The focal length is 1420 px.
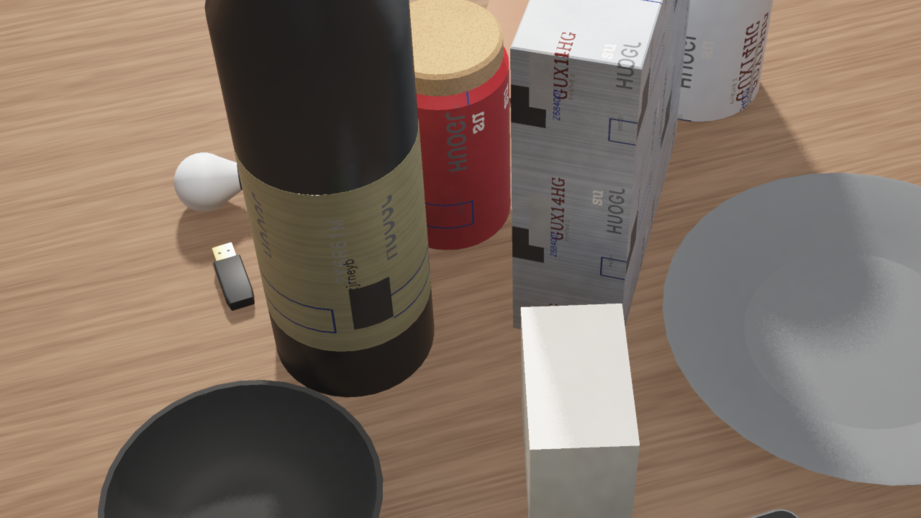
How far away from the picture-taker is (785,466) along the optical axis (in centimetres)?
72.0

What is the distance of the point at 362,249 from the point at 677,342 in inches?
7.22

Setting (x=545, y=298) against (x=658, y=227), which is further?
(x=658, y=227)

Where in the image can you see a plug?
(232, 277)

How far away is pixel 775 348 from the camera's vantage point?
765 mm

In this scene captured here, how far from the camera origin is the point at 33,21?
979 mm

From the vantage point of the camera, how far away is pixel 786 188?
2.691 feet

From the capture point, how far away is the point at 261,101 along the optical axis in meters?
0.605

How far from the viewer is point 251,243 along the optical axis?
834 mm

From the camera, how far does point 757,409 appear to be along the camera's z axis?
728mm

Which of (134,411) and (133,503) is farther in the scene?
(134,411)

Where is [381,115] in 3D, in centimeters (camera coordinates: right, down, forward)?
(-3.4, -6.3, 62.2)

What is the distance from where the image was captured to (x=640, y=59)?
2.054 ft

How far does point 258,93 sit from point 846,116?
1.425ft

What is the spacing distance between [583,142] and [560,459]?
14.8cm

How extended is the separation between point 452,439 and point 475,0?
0.363 meters

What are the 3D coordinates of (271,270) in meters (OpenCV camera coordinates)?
(-0.093, 0.005, 0.701)

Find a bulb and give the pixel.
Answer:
(206, 181)

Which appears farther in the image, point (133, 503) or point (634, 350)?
point (634, 350)
